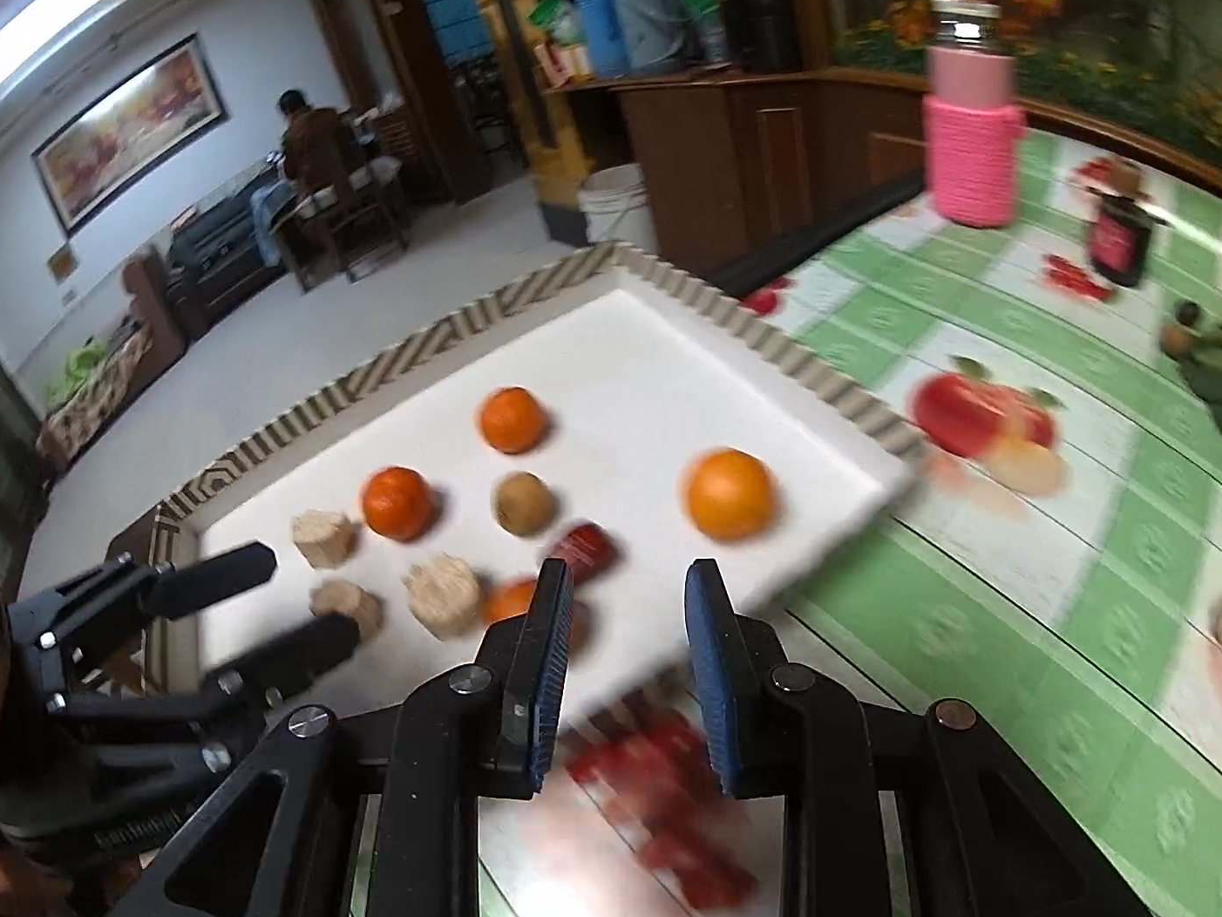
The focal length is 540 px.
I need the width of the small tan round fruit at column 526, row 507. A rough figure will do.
1 inch

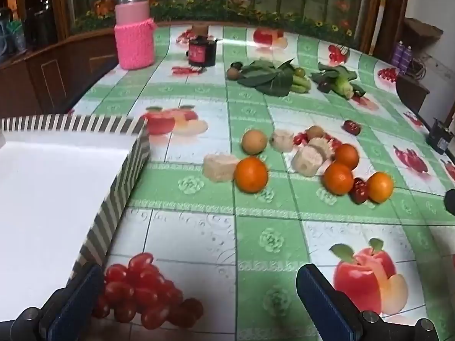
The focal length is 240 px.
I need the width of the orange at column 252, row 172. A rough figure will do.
1 inch

